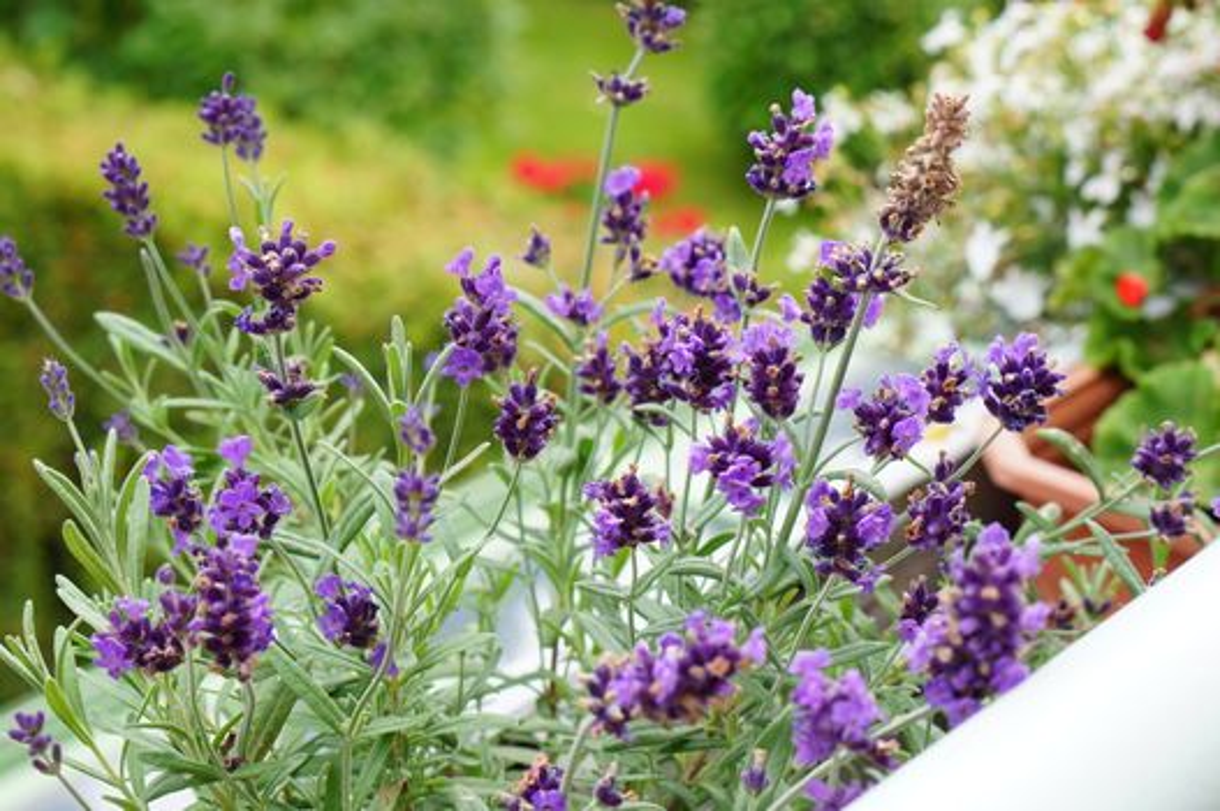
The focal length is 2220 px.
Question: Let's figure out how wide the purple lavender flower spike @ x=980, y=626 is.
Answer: 2.5 cm.

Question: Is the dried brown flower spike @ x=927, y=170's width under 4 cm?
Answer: Yes.

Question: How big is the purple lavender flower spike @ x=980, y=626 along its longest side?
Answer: 5.0 cm.

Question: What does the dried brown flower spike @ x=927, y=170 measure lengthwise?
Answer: 4.4 cm.

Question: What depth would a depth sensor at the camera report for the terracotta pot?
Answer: 104.9 cm.

